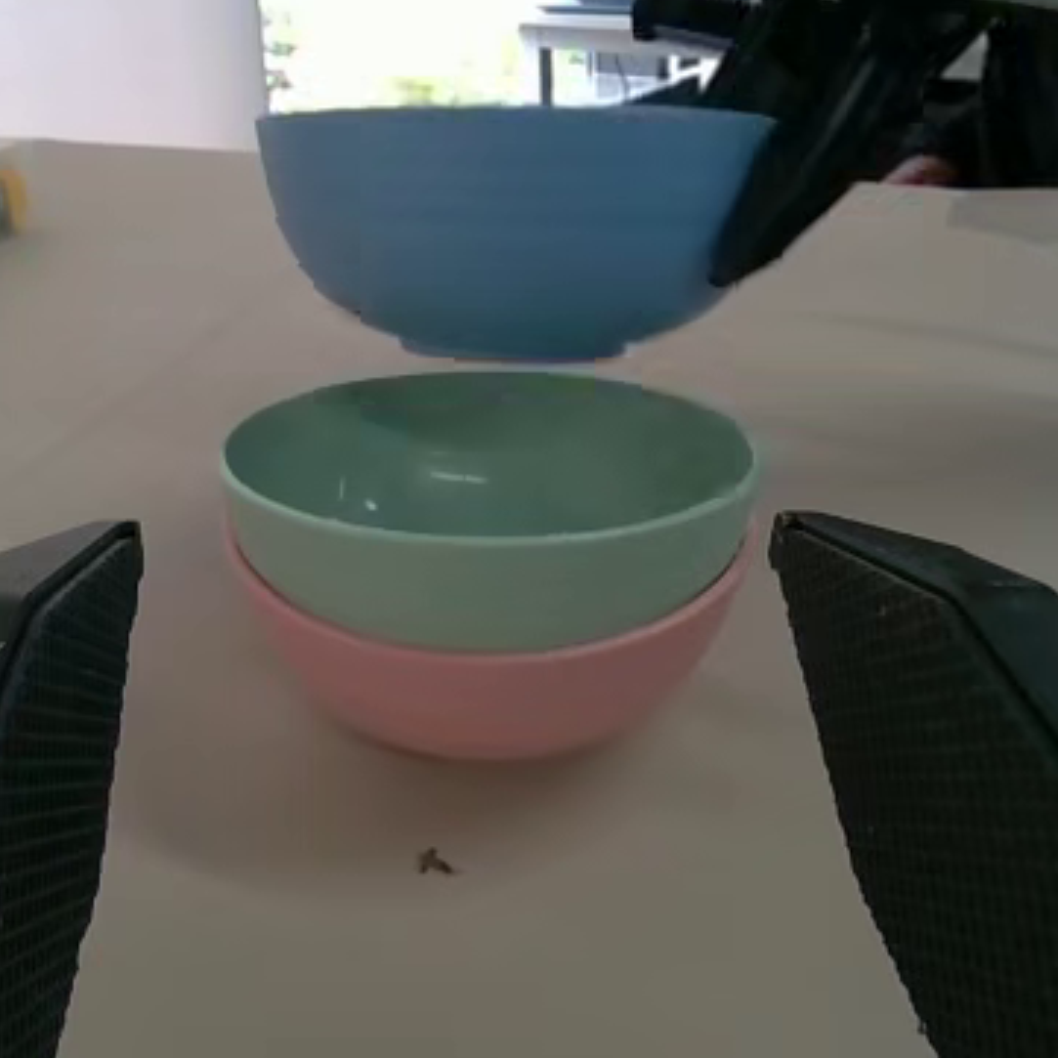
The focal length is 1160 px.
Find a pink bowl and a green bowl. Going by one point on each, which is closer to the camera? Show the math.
Pink bowl: at (429, 701), depth ≈ 24.8 cm
Green bowl: at (455, 511), depth ≈ 34.0 cm
Comparison: 24.8 < 34.0
Closer: pink bowl
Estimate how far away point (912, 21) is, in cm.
27.1
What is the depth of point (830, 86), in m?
0.277
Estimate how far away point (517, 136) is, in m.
0.256
